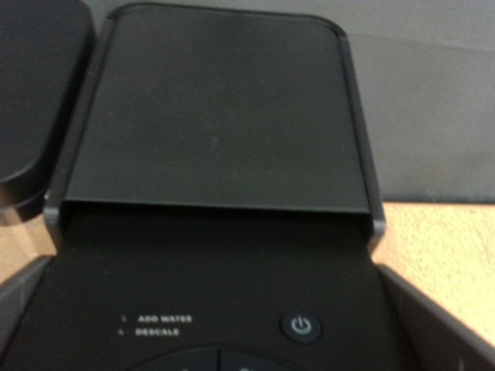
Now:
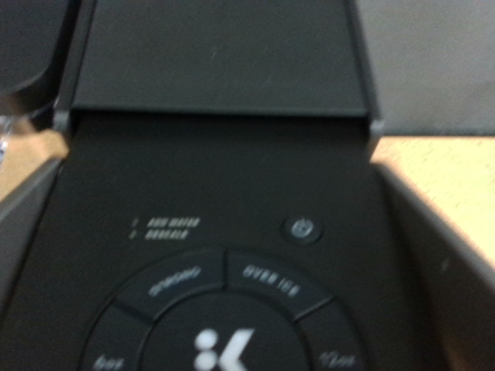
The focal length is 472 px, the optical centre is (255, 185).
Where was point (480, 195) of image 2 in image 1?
[473, 265]
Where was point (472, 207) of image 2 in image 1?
[465, 278]
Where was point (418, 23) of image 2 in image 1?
[411, 95]
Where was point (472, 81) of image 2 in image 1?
[464, 150]
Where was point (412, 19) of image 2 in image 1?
[406, 90]
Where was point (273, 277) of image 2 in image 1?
out of view
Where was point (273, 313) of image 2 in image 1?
out of view
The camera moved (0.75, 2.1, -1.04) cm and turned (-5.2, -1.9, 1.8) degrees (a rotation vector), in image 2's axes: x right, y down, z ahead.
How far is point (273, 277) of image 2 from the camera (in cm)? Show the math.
Same point in image 1: out of view, so can't triangulate
Depth by eye ≈ 13.5 cm
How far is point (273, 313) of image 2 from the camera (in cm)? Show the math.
Same point in image 1: out of view, so can't triangulate
Depth by eye ≈ 13.0 cm
